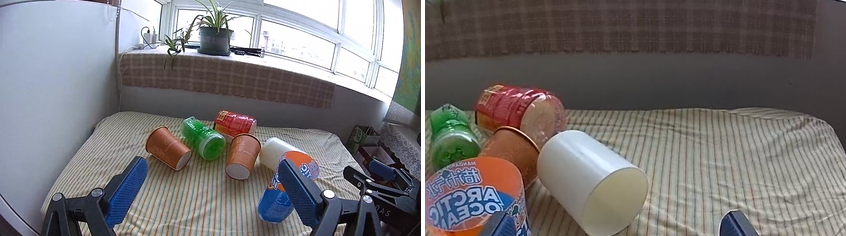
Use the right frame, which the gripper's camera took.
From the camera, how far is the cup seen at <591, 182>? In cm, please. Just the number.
25.3
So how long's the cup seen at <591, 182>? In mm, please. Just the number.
109
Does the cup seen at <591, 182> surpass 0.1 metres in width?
no
